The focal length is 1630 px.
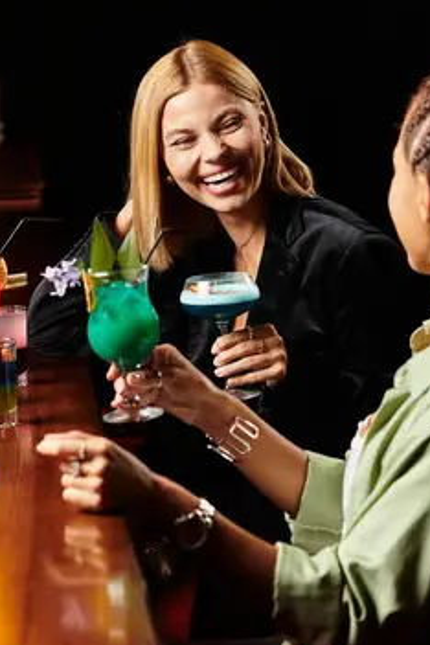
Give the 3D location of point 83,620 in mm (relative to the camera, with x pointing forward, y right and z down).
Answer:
(1741, -139, 316)

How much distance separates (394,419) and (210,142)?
5.19 ft

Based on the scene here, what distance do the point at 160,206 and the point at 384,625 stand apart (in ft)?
6.14

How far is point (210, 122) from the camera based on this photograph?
3.31m

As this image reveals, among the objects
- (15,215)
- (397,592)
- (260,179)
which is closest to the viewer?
(397,592)

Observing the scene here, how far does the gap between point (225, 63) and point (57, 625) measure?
1855mm

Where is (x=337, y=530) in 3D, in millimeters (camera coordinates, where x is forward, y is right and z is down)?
(2272, 170, 289)

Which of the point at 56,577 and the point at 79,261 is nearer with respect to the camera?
the point at 56,577

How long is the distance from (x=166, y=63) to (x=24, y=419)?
982 mm

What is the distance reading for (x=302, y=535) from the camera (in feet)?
7.42

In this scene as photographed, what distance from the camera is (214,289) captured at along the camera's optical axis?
3.04m

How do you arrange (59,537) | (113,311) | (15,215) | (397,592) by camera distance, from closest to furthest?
(397,592)
(59,537)
(113,311)
(15,215)

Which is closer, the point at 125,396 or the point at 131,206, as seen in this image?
the point at 125,396

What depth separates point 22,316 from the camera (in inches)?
116

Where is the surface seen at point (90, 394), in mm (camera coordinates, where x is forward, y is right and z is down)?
(2940, -223, 129)

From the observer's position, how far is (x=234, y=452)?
2369mm

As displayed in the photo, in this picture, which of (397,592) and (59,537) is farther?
(59,537)

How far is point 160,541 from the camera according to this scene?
1.89 meters

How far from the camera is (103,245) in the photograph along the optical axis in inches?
103

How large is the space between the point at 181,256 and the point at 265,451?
45.5 inches

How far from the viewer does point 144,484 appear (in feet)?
6.08

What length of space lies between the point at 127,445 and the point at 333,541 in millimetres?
1104

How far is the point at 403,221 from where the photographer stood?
1.85 meters
